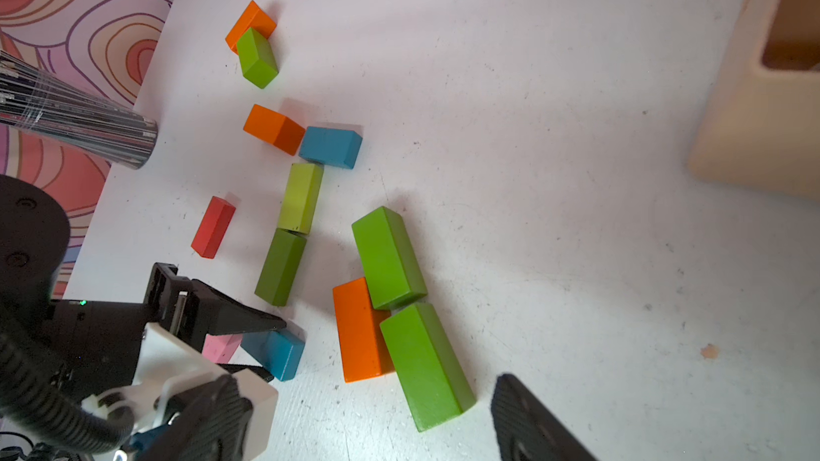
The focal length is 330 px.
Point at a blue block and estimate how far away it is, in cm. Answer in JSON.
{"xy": [331, 147], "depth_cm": 30.3}
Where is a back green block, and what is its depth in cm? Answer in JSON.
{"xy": [437, 390], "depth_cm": 19.0}
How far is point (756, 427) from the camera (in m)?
0.144
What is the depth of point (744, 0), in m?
0.183
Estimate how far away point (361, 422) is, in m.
0.238
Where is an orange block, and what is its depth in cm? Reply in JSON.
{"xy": [367, 361], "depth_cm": 21.6}
